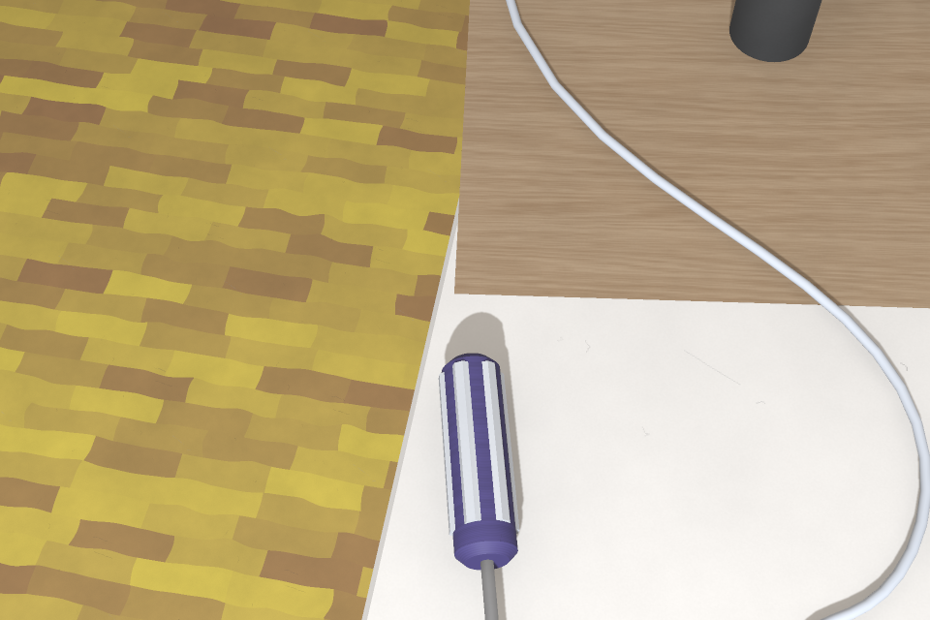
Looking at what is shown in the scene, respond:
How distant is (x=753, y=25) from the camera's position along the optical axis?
1.662ft

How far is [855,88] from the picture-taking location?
1.680ft

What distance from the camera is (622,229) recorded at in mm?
475

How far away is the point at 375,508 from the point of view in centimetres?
119.6

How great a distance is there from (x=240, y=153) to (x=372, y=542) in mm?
502

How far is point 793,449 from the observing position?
16.75 inches

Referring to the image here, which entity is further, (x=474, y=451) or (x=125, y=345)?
(x=125, y=345)

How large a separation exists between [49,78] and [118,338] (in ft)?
1.272

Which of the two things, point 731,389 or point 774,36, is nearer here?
point 731,389

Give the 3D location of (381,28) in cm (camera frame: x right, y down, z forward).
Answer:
(-10.3, -34.7, 153.3)

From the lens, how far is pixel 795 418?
432 mm

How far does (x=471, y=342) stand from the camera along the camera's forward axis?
44.9cm

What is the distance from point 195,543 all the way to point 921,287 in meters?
0.865

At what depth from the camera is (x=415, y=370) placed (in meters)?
1.276

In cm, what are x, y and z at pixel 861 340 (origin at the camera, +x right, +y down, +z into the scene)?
(14.2, 1.1, 44.5)

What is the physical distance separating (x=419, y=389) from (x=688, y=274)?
0.110 meters

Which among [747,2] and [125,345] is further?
[125,345]

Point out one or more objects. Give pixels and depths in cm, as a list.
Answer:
- screwdriver (479, 468): 39.9 cm
